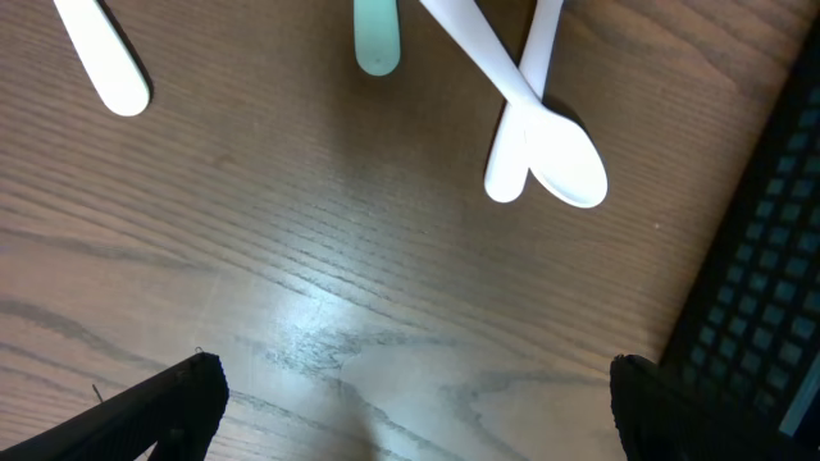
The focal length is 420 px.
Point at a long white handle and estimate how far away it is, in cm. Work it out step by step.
Position in the image: (109, 64)
Edges: (82, 63), (123, 43)
Span in the image = sqrt((123 - 82)**2 + (63 - 43)**2) = 46 px
Real span ~ 2.2 cm
Distance = focal length * real span / span in the image = 420 * 2.2 / 46 = 20.1 cm
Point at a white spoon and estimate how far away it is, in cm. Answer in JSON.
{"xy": [565, 164], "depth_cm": 21.7}
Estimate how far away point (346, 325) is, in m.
0.237
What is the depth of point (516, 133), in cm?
21.7
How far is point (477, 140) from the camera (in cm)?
22.2
